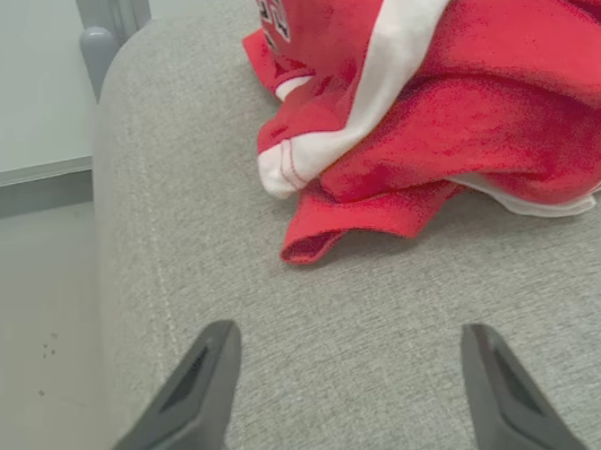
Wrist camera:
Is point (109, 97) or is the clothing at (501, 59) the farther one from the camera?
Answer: Looks like point (109, 97).
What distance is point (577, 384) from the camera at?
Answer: Close to 0.154 m.
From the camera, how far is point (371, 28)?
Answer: 0.177 m, roughly.
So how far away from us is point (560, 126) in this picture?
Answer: Somewhere near 0.175 m.
